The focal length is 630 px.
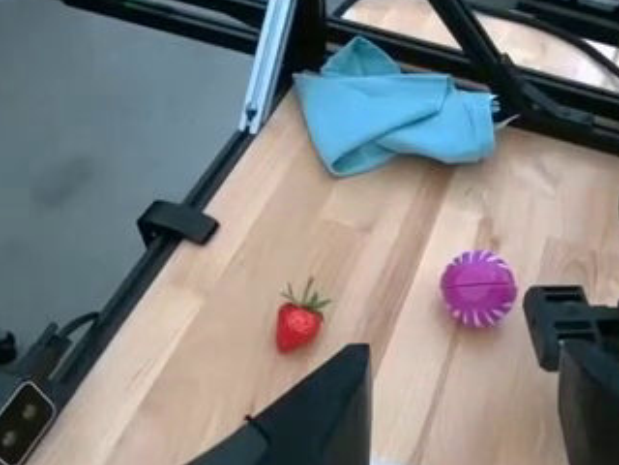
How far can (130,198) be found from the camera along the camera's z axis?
162.6 centimetres

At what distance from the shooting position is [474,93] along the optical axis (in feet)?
1.82

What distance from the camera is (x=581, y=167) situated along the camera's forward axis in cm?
56.5

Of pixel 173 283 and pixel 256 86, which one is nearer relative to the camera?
pixel 173 283

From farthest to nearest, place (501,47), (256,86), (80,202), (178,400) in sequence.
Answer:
1. (80,202)
2. (501,47)
3. (256,86)
4. (178,400)

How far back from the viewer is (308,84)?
1.986 ft

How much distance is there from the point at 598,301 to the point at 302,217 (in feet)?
0.82

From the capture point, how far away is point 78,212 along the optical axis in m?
1.60

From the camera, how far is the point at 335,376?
0.291ft

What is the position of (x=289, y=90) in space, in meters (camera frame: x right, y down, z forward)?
(-0.018, -0.142, 0.641)

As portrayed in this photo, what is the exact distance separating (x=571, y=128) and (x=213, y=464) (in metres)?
0.59

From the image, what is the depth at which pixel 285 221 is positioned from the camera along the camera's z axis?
0.53 meters

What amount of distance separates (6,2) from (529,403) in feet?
7.55

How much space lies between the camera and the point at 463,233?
51.6 cm

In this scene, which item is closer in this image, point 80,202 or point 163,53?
point 80,202

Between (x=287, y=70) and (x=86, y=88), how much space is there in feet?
4.74

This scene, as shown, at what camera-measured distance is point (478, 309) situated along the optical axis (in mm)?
436

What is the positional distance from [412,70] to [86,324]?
382 millimetres

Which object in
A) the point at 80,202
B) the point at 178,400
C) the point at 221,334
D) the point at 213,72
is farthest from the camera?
the point at 213,72

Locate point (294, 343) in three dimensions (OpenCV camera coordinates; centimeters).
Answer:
(-0.9, 7.8, 44.0)

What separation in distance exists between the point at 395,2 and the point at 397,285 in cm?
39.8

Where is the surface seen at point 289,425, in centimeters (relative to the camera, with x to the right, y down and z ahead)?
(-0.2, 2.3, 7.3)

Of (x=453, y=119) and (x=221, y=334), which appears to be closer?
(x=221, y=334)
